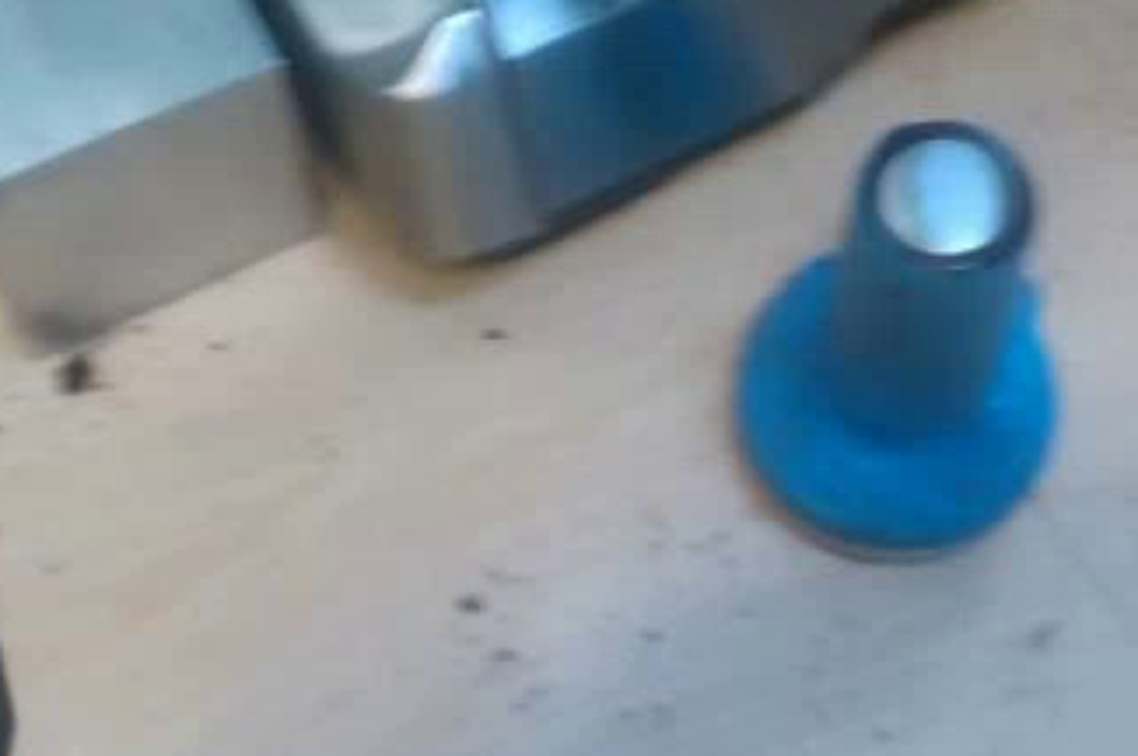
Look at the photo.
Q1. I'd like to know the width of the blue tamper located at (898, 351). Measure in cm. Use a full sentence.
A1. From the image, the width of the blue tamper located at (898, 351) is estimated at 4.9 cm.

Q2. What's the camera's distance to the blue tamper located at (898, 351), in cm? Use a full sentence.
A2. In this image, the depth of the blue tamper located at (898, 351) is roughly 29.8 cm.

